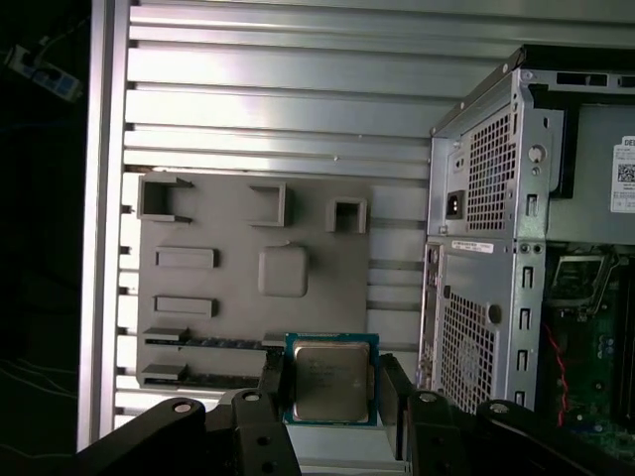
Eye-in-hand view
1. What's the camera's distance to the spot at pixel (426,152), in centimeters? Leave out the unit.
37.4
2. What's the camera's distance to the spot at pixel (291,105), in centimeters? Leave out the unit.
37.5
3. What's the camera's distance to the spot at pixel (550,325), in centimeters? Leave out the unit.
36.1
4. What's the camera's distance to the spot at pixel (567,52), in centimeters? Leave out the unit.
20.3
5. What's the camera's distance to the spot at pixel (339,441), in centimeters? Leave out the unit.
38.1
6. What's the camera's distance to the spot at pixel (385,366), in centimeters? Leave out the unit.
14.3
